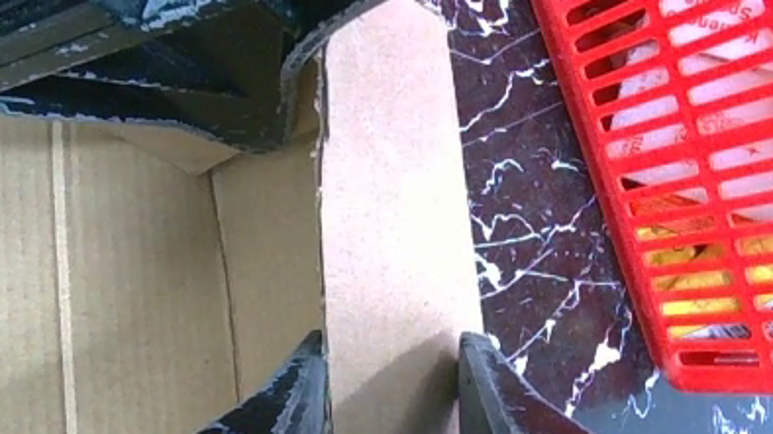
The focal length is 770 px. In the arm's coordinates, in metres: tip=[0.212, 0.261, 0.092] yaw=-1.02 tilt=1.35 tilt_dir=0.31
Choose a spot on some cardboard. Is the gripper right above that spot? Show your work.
Cardboard: at (14, 293)
Spot straight below the gripper: (398, 352)
Offset right in the picture: about -0.047 m
Offset up in the picture: about 0.019 m
Picture right, in the arm's axes = (cos(yaw), sin(yaw)) = (cos(-1.02), sin(-1.02)) = (0.523, -0.852)
Picture up, in the arm's axes = (-sin(yaw), cos(yaw)) = (0.852, 0.523)
Move = offset right * picture right + offset up * picture up = -0.047 * (0.523, -0.852) + 0.019 * (0.852, 0.523) = (-0.008, 0.050) m
Target = tip + move = (0.212, 0.261) + (-0.008, 0.050) = (0.204, 0.311) m
Length of the move = sqrt((-0.008)^2 + 0.050^2) = 0.051 m
Lined up (within 0.02 m)? 0.051 >= 0.02, so no
